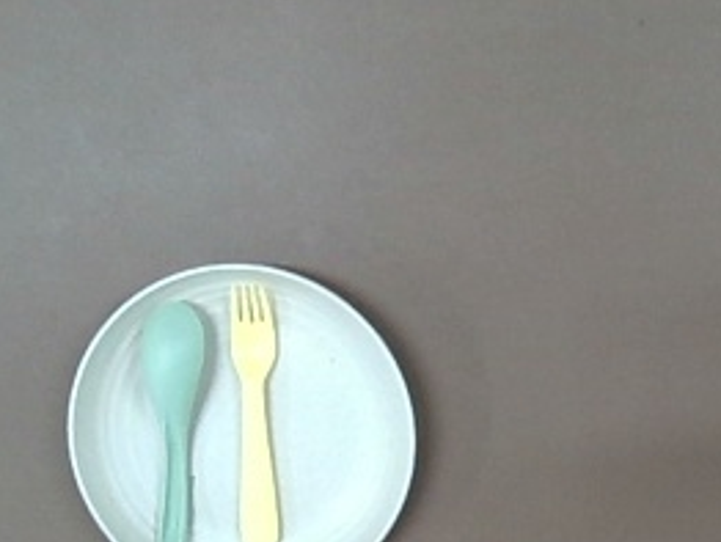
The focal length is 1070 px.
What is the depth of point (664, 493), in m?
0.629
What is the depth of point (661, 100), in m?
0.595
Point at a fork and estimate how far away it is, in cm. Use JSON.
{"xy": [249, 301], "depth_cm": 61.0}
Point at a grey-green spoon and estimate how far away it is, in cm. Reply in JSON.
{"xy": [177, 328], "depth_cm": 60.0}
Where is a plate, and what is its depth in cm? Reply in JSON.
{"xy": [342, 408], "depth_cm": 62.3}
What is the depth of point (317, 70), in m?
0.595
